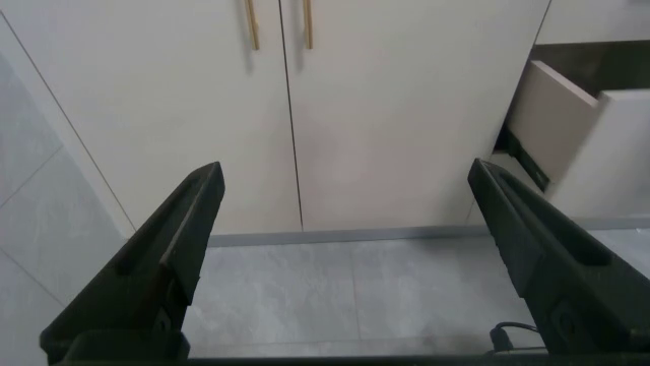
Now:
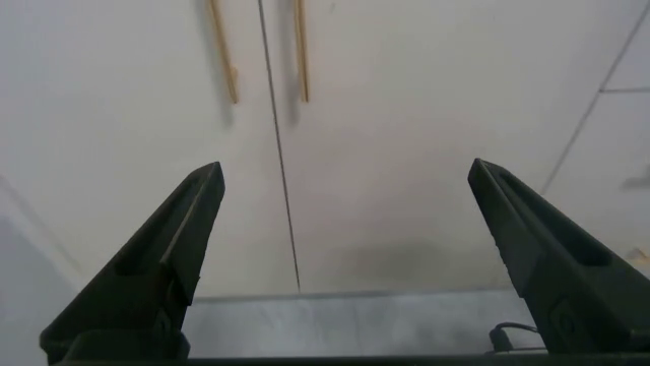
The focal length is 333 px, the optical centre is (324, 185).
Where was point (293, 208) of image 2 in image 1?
[297, 145]
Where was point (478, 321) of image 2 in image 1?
[455, 260]
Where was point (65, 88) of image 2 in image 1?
[132, 36]
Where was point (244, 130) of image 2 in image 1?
[261, 73]
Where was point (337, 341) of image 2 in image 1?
[333, 275]
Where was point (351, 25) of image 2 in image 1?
out of view
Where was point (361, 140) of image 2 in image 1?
[350, 84]
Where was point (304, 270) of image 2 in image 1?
[305, 207]
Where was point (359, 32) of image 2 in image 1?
out of view
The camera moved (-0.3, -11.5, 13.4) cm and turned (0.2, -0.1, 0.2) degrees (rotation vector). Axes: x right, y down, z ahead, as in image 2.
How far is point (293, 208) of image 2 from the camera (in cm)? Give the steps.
In image 1: (297, 145)
Lens distortion: small
Corrected for the turn = (297, 145) rotated by (-0.2, 0.1, -0.2) degrees = (297, 146)
Shift in y = 146 - 208 = -62 px
Pixels from centre = 146 - 185 = -39 px
Depth = (focal length * move down - pixels from centre * move ahead) / shift = (333 * (-11.5) - (-39) * 13.4) / (-62) = (-3829.5 - (-522.6)) / (-62) = -3306.9 / (-62) = 53.3 cm
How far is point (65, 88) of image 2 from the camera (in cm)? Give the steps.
In image 1: (132, 36)
Lens distortion: small
Corrected for the turn = (132, 36) rotated by (-0.2, 0.1, -0.2) degrees = (133, 38)
Shift in x = 133 - 65 = 68 px
Pixels from centre = 133 - 324 = -191 px
Depth = (focal length * move right - pixels from centre * move ahead) / shift = (333 * (-0.3) - (-191) * 13.4) / 68 = (-99.9 - (-2559.4)) / 68 = 2459.5 / 68 = 36.2 cm
